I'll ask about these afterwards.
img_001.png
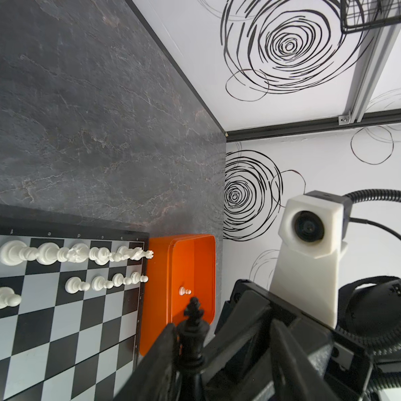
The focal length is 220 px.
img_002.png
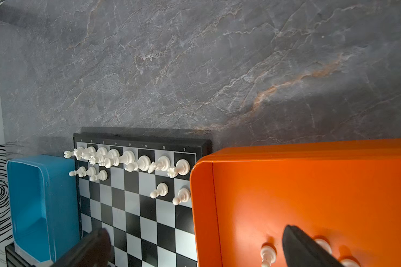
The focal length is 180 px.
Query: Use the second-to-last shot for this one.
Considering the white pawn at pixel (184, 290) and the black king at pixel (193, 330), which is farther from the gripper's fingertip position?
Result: white pawn
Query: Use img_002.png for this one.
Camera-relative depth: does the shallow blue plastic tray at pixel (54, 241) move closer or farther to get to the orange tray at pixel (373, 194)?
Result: closer
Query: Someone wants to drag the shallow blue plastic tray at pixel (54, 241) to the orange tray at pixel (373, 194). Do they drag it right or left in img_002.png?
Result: right
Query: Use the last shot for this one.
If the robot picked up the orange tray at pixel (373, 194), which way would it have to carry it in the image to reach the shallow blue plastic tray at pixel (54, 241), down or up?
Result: down
